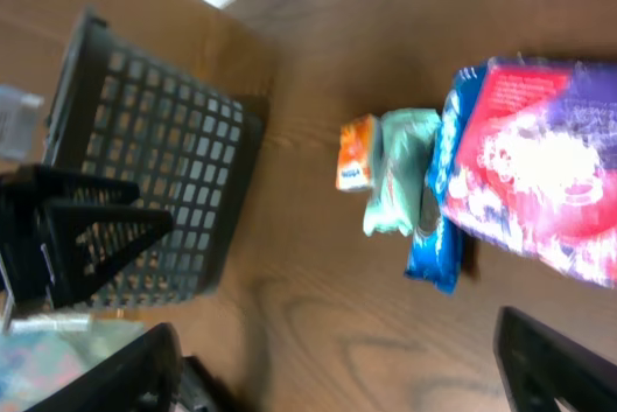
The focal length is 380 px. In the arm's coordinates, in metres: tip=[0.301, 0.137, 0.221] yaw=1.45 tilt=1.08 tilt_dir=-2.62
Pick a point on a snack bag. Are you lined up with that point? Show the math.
Snack bag: pixel (563, 165)
Going straight down, the gripper lands at: (596, 349)
Offset right in the image ≈ 0.022 m (as if seen from straight overhead; perspective puts the point's pixel left of the landing spot)
Offset up in the image ≈ 0.099 m
Image right, in the arm's axes = (cos(yaw), sin(yaw)) = (cos(1.45), sin(1.45)) = (0.121, 0.993)
Image up, in the arm's axes = (-sin(yaw), cos(yaw)) = (-0.993, 0.121)
Move = offset right × image right + offset up × image up = 0.022 × (0.121, 0.993) + 0.099 × (-0.993, 0.121) = (-0.096, 0.034) m
Target = tip + move = (0.301, 0.137) + (-0.096, 0.034) = (0.205, 0.171) m
Length of the move = √((-0.096)² + 0.034²) = 0.102 m
Lined up (within 0.02 m)? 0.102 ≥ 0.02, so no
